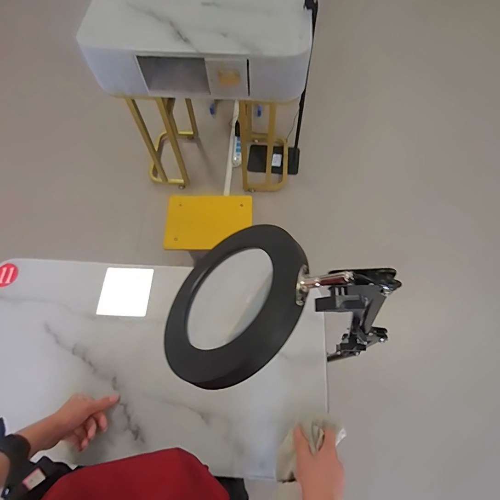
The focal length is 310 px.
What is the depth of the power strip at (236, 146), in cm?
185.5
